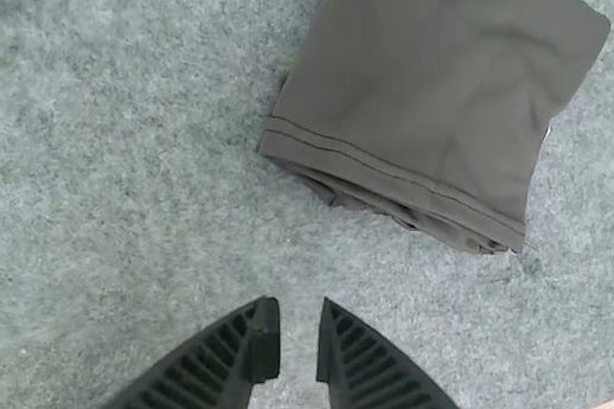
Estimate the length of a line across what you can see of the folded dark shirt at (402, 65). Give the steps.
True size: about 14.3 cm
Edge pixels: (309, 27), (548, 125)
Apparent size = sqrt((548 - 309)^2 + (125 - 27)^2) = 258 px
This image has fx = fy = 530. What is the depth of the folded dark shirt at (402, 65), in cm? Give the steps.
Distance = focal length * true size / apparent size = 530 * 14.3 / 258 = 29.4 cm
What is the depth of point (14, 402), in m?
0.246
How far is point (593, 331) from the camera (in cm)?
33.0
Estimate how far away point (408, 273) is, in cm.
29.7
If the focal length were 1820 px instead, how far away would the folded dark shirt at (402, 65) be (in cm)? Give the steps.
Distance = focal length * true size / apparent size = 1820 * 14.3 / 258 = 100.9 cm
